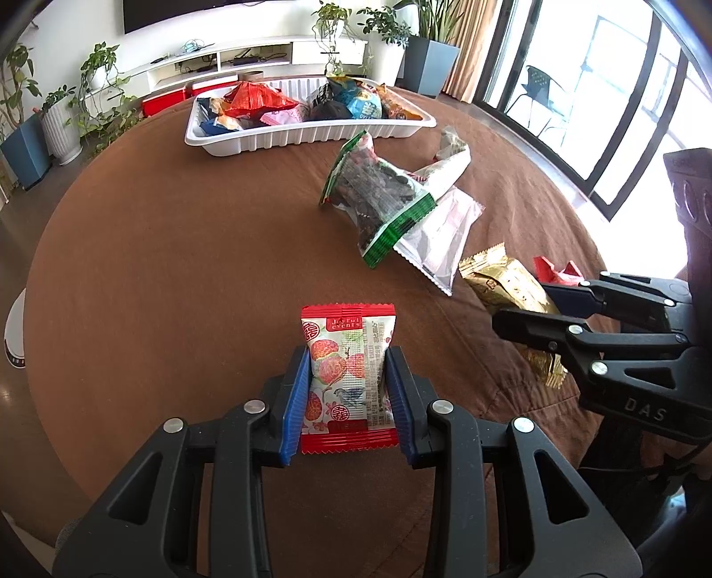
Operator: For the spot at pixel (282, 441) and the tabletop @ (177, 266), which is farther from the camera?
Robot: the tabletop @ (177, 266)
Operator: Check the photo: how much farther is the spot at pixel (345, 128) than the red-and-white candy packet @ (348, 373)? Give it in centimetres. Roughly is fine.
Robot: 16 cm
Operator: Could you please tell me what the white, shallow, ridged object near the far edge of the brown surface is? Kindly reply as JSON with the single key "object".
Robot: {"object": "tray"}
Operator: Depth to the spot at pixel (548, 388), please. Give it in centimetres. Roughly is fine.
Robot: 15 cm
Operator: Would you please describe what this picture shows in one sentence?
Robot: A black gripper with blue-lined jaws holds a small red-and-white packet over a round brown table, with more wrapped packets and a white tray of them beyond, and another gripper at the right holding a gold packet.
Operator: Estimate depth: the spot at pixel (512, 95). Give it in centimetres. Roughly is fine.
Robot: 203 cm
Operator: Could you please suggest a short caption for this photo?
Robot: Two grippers handling snack packets
